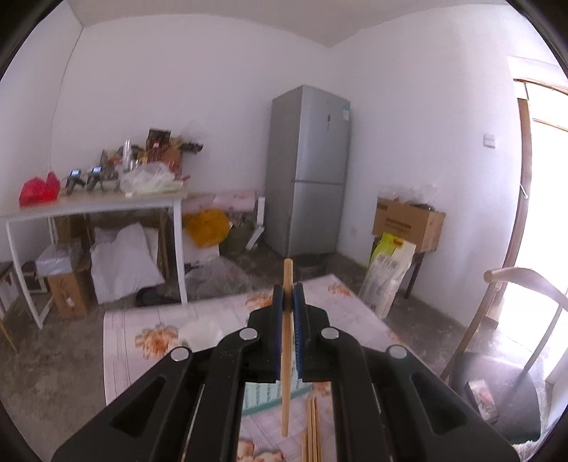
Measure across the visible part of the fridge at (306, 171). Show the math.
Physical size ~ 79.4 cm
Opposite edges: (266, 168), (346, 175)
Apparent size = sqrt((346 - 266)**2 + (175 - 168)**2) = 80 px
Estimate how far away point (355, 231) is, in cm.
206.9
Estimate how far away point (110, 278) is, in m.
1.06
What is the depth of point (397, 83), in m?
1.37
